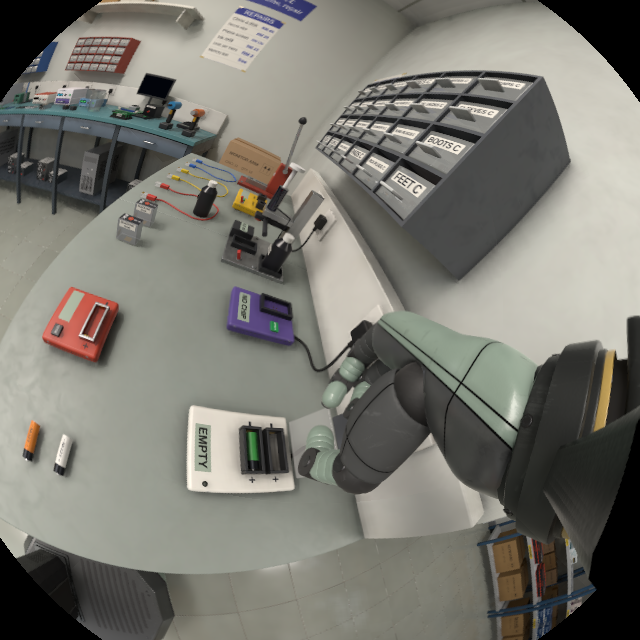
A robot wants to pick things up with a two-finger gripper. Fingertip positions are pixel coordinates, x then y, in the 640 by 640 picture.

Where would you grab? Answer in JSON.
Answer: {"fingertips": [[115, 227], [143, 236]]}

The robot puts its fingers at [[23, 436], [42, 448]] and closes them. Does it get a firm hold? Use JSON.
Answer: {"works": true}

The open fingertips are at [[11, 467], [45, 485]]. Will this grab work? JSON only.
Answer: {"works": false, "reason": "misses"}

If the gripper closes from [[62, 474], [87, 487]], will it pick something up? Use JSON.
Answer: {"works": false, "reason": "finger_hits_object"}

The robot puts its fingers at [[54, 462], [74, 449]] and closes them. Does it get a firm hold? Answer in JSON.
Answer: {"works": false, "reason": "finger_hits_object"}

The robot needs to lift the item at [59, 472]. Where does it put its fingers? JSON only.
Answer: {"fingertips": [[53, 449], [76, 462]]}

